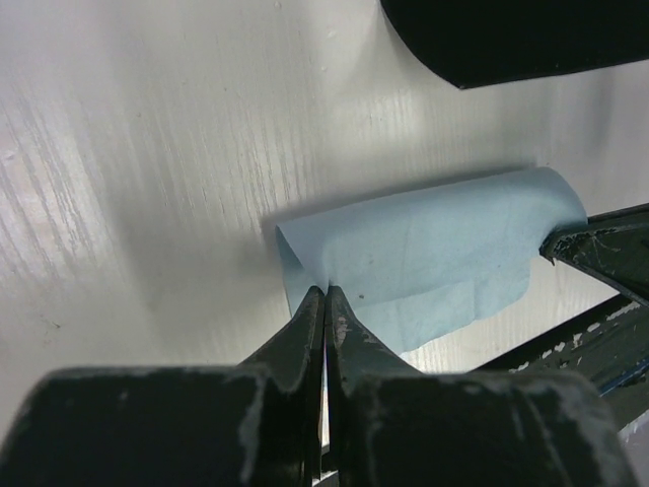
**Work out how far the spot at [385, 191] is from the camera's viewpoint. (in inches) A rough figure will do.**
About 7 inches.

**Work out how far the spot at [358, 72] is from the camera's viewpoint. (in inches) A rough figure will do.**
About 6 inches.

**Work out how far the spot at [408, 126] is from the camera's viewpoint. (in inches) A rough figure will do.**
About 6 inches.

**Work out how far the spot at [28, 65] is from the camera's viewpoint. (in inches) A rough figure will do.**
About 4 inches.

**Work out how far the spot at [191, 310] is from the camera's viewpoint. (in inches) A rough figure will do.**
About 6 inches.

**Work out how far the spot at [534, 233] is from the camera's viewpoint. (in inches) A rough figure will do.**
About 7 inches.

